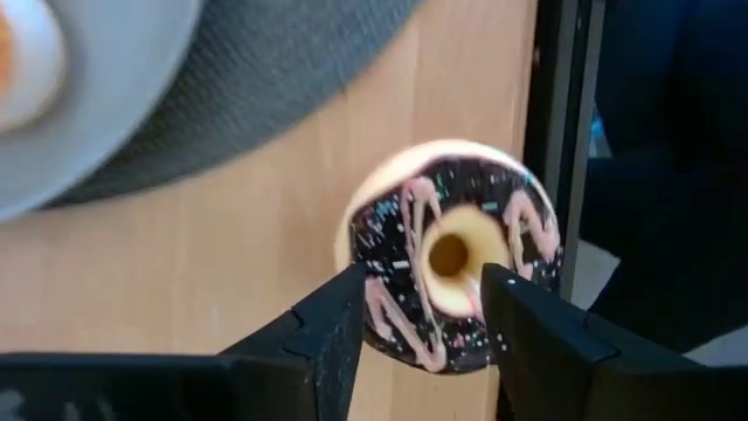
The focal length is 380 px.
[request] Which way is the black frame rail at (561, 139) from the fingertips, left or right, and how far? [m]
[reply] Estimate: 0.063 m to the right.
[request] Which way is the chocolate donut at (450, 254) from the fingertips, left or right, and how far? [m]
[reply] Estimate: 0.015 m to the right.
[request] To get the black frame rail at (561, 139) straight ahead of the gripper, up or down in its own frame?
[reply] It's up.
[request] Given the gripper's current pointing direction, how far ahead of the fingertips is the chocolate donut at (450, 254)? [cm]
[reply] The chocolate donut at (450, 254) is 2.0 cm ahead.
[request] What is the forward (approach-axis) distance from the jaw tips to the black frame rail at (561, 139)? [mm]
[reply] That'd be 55 mm.
